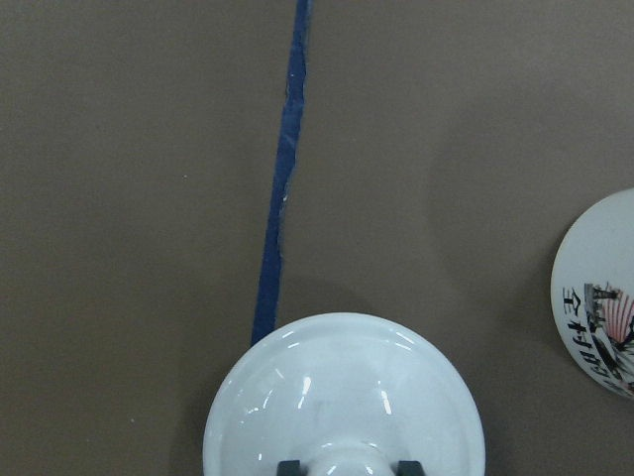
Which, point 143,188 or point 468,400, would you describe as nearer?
point 468,400

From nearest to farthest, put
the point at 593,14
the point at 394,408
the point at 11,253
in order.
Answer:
the point at 394,408, the point at 11,253, the point at 593,14

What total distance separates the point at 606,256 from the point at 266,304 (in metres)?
0.14

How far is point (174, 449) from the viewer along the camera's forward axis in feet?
0.66

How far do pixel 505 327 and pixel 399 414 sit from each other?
7.4 centimetres

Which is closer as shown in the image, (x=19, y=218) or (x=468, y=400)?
(x=468, y=400)

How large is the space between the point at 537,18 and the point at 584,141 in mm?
64

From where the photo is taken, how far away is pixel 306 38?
0.706 ft

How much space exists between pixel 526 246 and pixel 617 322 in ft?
0.19

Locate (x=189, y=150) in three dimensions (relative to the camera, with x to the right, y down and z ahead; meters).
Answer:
(-0.058, -0.041, 0.209)

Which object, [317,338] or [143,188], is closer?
[317,338]

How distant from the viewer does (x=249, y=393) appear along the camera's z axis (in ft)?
0.57

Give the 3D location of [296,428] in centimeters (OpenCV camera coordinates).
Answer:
(-0.8, 6.9, 16.9)

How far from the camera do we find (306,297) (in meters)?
0.21

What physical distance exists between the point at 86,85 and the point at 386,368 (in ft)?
0.59

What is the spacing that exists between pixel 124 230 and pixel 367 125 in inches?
4.73

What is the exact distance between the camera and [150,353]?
7.99 inches

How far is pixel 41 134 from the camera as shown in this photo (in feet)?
0.68

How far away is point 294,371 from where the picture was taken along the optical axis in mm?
174

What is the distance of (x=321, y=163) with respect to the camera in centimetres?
21.2

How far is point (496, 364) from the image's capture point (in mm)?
211

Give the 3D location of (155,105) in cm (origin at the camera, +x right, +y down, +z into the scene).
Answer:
(-7.4, -6.1, 21.0)

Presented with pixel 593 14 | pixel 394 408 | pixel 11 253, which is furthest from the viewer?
pixel 593 14
